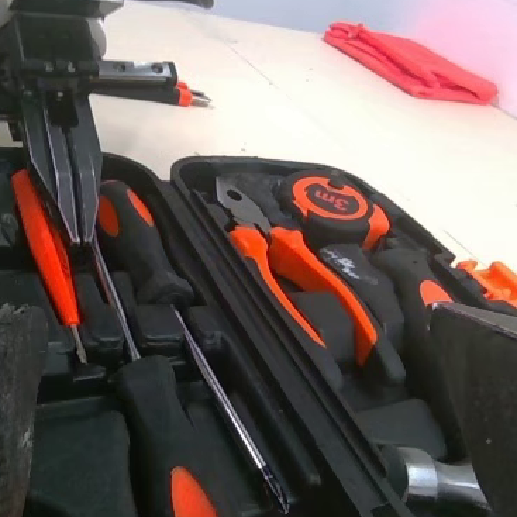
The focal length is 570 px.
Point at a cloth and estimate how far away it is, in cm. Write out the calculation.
Pixel: (410, 61)
Edges: (331, 25), (484, 105)
Span in the image = sqrt((484 - 331)^2 + (105 - 25)^2) = 173 px
Actual span: about 23.9 cm
Distance from the camera = focal length * actual span / span in the image = 570 * 23.9 / 173 = 78.7 cm
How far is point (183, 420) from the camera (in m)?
0.19
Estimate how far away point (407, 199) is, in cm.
44.3
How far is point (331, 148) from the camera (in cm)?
48.8
